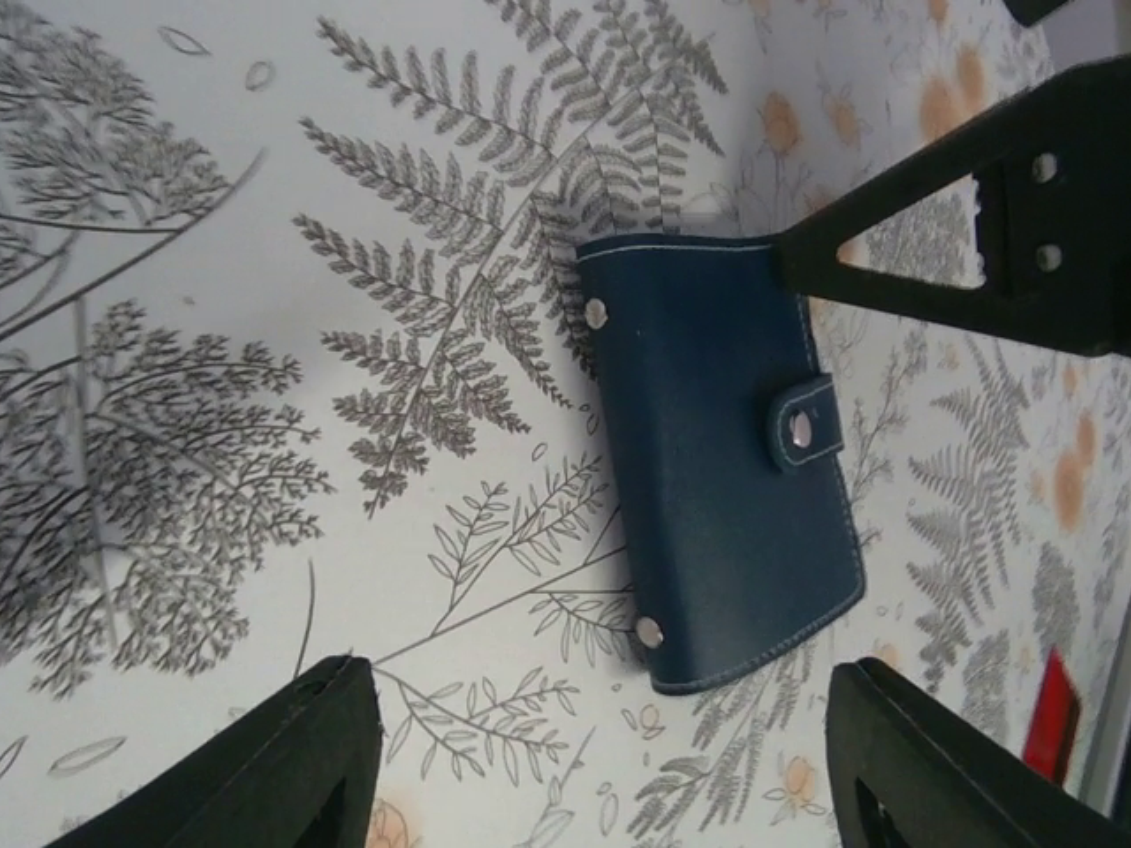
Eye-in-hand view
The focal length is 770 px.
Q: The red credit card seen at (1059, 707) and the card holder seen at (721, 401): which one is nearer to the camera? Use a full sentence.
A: Looking at the red credit card seen at (1059, 707) and the card holder seen at (721, 401), the camera sits closer to the card holder.
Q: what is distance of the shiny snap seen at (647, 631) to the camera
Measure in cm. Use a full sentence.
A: The depth of the shiny snap seen at (647, 631) is 17.4 centimeters.
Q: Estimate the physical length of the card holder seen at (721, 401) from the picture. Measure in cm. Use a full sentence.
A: The object referred to as the card holder seen at (721, 401) is roughly 10.3 centimeters long.
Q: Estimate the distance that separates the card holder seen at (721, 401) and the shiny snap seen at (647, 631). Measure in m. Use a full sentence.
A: Taking depth into account, the card holder seen at (721, 401) and the shiny snap seen at (647, 631) are 0.056 meters apart.
